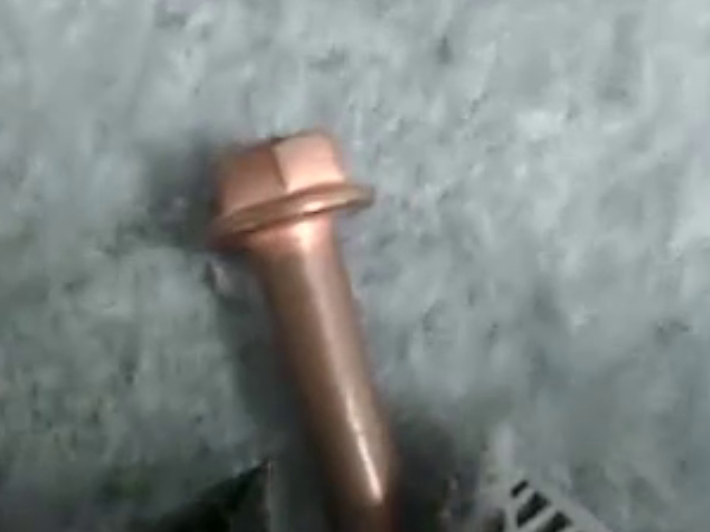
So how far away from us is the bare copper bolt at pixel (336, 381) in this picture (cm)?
approximately 11.9 cm

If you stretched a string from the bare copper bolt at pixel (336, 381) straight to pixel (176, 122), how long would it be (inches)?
approximately 1.5 in

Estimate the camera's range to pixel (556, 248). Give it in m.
approximately 0.131 m

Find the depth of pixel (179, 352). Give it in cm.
approximately 12.6 cm

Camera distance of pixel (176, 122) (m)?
approximately 0.130 m

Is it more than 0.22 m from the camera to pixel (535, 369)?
no

